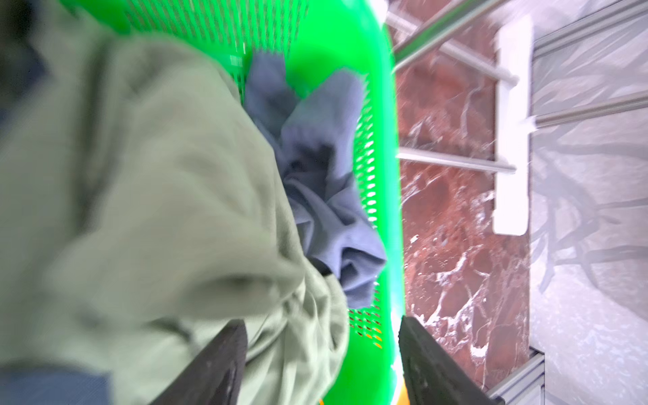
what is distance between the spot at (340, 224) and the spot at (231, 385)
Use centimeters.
9.6 cm
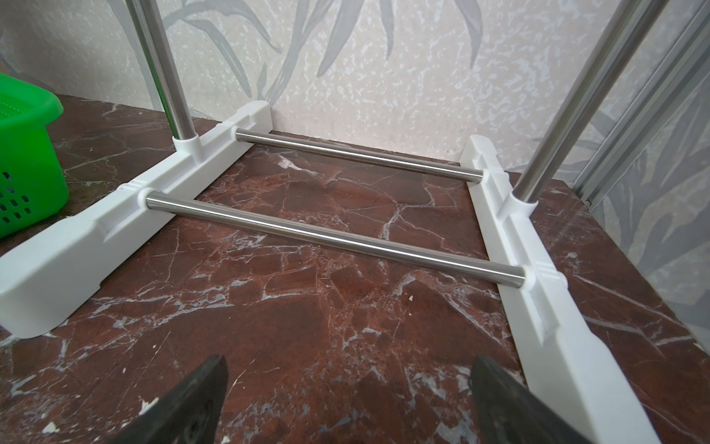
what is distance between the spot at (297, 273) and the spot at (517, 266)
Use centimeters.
19.0 cm
